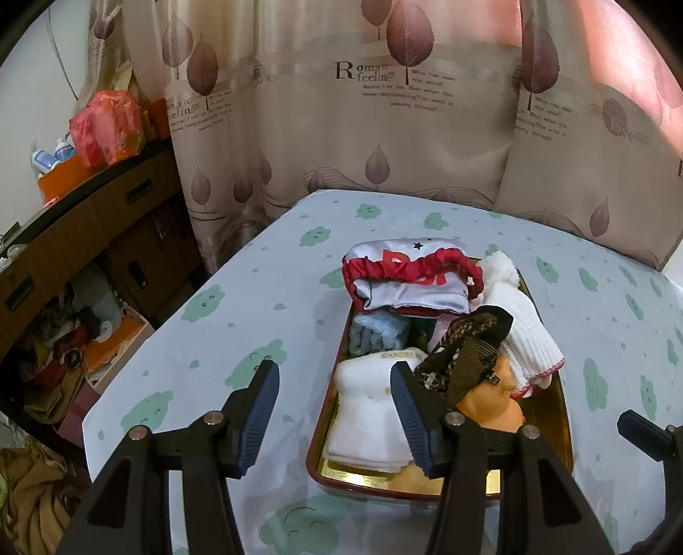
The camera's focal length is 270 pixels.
The depth at the red-and-white garment at column 409, row 276 is 211 millimetres.
The estimated distance from the leaf-print curtain at column 339, row 101 to the white knit glove at column 527, row 337 is 517 millimetres.
Going straight from the red-and-white garment at column 409, row 276 to the orange owl toy at column 492, row 407 covers 119 millimetres.
